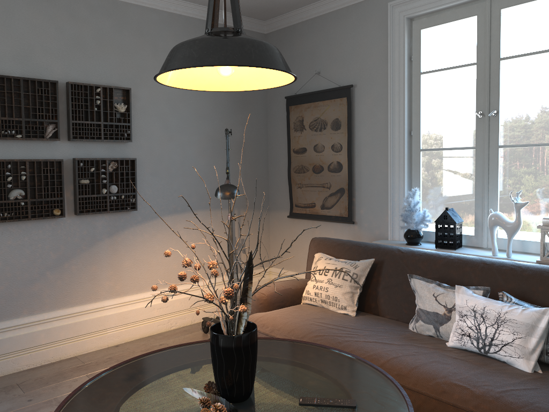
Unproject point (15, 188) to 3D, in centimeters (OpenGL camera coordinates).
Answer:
(-174, 10, -320)

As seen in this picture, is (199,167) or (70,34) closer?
(70,34)

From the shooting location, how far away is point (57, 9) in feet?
11.0

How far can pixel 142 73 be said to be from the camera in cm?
379

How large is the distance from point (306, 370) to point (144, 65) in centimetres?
280

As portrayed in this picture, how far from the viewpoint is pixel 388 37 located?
11.7ft

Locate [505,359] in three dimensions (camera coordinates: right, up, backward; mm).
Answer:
(1045, -709, -2153)

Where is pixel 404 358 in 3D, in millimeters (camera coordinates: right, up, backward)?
(618, -740, -2260)

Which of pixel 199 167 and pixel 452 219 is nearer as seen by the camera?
pixel 452 219

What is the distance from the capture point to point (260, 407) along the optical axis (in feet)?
5.65

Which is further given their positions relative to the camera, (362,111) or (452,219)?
(362,111)

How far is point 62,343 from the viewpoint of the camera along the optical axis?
3.43 metres

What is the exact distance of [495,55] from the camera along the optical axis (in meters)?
3.07

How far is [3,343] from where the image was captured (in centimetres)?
317

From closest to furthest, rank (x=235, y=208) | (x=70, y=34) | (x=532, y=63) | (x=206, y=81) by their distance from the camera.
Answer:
(x=206, y=81) < (x=532, y=63) < (x=70, y=34) < (x=235, y=208)

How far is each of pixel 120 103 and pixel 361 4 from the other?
80.3 inches

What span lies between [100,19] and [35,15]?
46cm

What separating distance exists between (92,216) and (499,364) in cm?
285

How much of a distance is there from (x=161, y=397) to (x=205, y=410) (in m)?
0.26

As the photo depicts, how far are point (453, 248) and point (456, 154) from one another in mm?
655

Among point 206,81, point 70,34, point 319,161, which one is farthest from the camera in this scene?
point 319,161

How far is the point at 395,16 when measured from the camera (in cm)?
353

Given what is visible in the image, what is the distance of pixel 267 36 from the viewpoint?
182 inches
